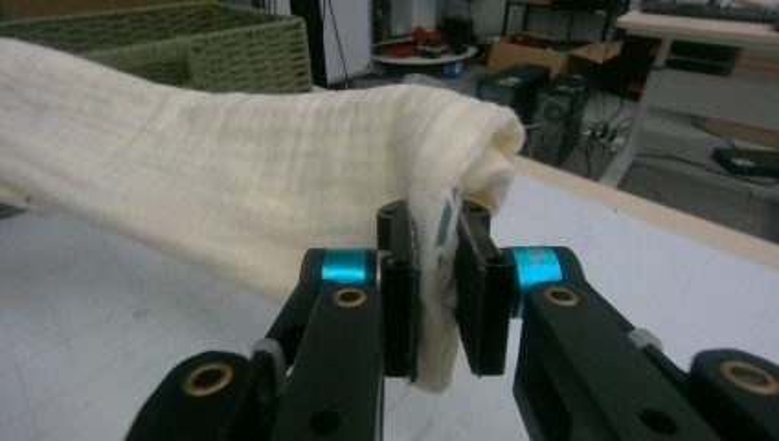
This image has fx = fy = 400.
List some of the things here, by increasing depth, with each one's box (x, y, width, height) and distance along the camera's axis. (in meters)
white desk: [0, 162, 779, 279], 0.259 m
green woven basket: [0, 4, 312, 90], 0.413 m
white desk: [601, 11, 178, 176], 1.391 m
black computer tower: [476, 64, 75, 61], 1.588 m
black computer tower: [522, 75, 70, 90], 1.644 m
cardboard box: [487, 33, 134, 44], 2.413 m
white desk: [375, 46, 103, 31], 2.903 m

